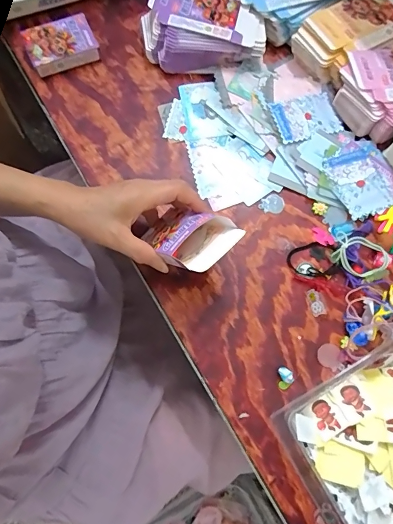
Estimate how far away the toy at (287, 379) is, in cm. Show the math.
Opposite edges: (284, 366), (284, 390)
Physical size ≈ 2.6 cm
Size in the image = 390 - 366 = 24 px
Focal length ≈ 370 px
Depth = focal length * physical size / size in the image = 370 * 2.6 / 24 = 40.1 cm
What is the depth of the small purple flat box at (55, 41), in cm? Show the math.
Opposite edges: (28, 56), (94, 35)
Physical size ≈ 9.6 cm
Size in the image = sqrt((94 - 28)^2 + (56 - 35)^2) = 69 px
Depth = focal length * physical size / size in the image = 370 * 9.6 / 69 = 51.5 cm
